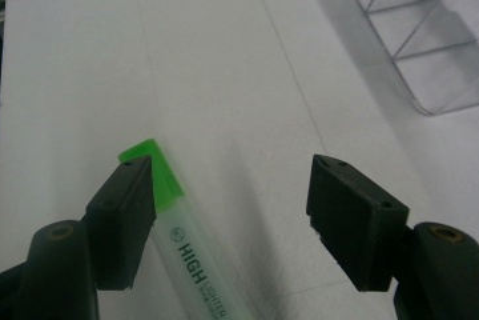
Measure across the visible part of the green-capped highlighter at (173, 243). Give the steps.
True size ≈ 2.4 cm
Edges: (159, 252), (200, 229)
Size in pixels = sqrt((200 - 159)^2 + (252 - 229)^2) = 47 px
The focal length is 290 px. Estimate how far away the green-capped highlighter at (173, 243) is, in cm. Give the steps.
Depth = focal length * true size / size in pixels = 290 * 2.4 / 47 = 14.8 cm
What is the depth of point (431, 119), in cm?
17.3
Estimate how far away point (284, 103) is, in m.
0.18
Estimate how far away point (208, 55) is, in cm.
20.2
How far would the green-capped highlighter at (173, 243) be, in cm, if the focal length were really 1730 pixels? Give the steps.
Depth = focal length * true size / size in pixels = 1730 * 2.4 / 47 = 88.3 cm
